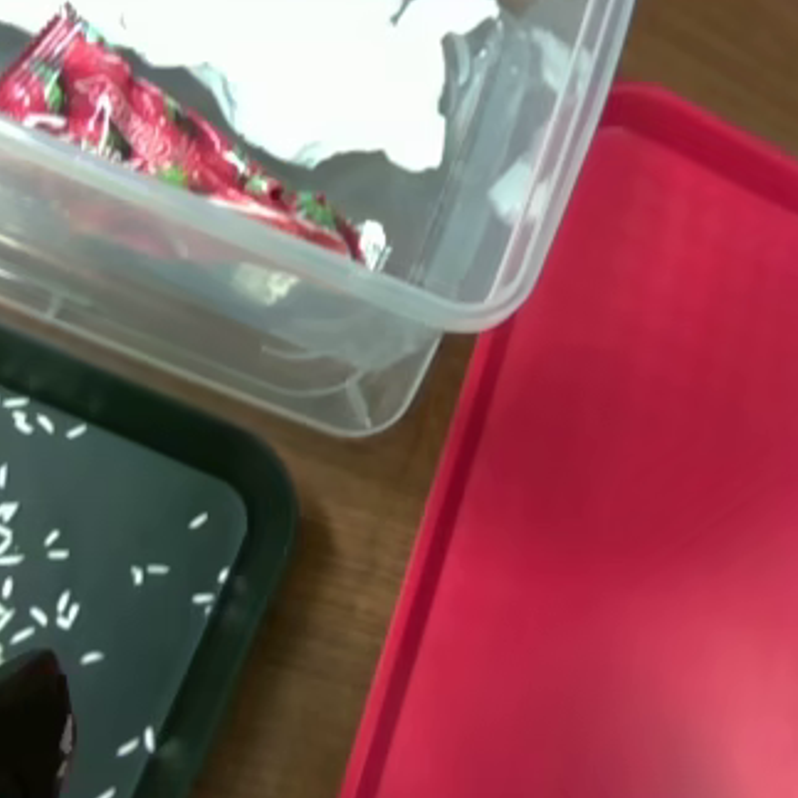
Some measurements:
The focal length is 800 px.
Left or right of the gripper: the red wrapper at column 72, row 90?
left

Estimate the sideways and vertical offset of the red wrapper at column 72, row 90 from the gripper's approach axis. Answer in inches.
left by 4.9 in, up by 2.1 in

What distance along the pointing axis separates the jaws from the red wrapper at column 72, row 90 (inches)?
7.8 in

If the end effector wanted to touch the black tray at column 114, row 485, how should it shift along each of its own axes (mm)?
left by 109 mm, down by 58 mm, forward by 141 mm

